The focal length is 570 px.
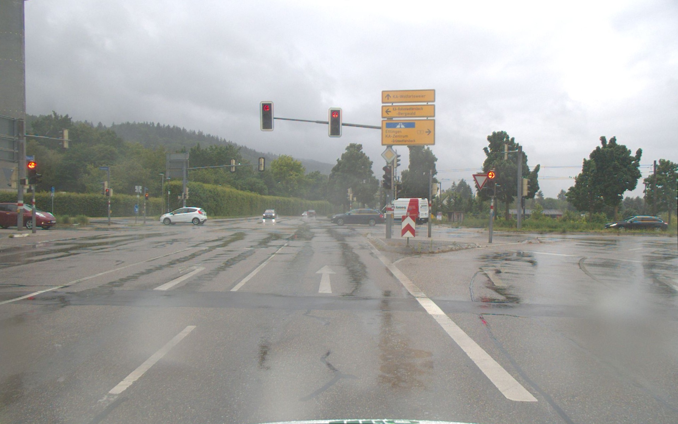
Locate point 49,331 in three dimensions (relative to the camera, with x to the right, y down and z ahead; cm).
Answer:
(-347, 138, 670)

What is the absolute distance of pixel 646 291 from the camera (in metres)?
12.0

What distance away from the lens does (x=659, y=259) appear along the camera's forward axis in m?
20.4

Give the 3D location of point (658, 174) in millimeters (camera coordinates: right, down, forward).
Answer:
(37797, -3863, 68653)

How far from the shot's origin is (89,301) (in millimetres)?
8973

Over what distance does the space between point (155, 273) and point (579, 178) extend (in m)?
70.4

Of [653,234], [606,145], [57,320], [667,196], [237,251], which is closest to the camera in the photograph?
[57,320]

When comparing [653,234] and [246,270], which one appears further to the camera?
[653,234]

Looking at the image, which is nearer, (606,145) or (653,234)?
(653,234)

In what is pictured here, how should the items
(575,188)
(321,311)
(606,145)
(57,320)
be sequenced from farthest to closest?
(575,188) → (606,145) → (321,311) → (57,320)

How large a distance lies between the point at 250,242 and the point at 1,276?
1175 centimetres

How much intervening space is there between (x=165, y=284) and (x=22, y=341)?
449 cm

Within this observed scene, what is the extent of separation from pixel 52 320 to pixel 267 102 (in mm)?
21119

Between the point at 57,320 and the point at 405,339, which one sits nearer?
the point at 57,320

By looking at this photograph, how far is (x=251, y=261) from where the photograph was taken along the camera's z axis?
15.7m

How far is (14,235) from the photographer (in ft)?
83.8

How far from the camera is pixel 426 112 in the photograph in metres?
27.6

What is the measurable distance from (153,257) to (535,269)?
10.8 m

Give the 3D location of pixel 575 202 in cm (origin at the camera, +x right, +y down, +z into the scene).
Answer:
(3010, -75, 7441)

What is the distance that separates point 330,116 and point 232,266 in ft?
49.4

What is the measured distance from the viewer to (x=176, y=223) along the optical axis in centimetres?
4909

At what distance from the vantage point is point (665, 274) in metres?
15.6

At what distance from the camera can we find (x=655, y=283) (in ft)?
43.2
